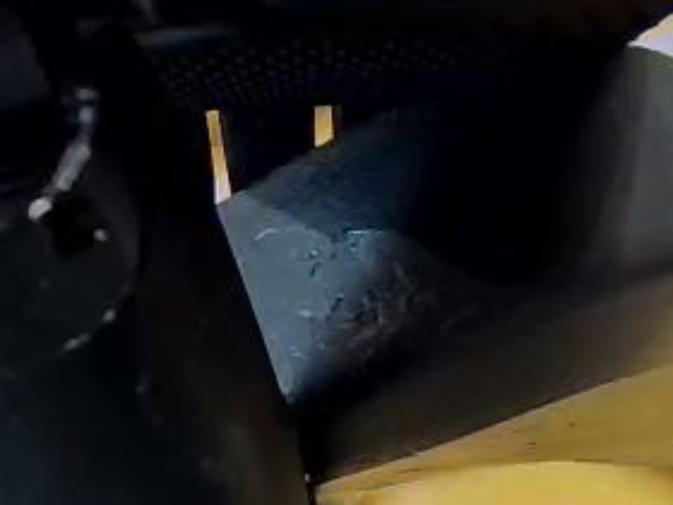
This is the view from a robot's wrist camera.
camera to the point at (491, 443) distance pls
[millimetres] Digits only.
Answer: 82
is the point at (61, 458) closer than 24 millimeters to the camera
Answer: No.
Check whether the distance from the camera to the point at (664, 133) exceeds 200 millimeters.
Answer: No.
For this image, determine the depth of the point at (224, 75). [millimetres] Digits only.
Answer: 65
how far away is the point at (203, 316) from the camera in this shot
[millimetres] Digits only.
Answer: 65
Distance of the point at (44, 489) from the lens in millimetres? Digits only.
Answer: 61
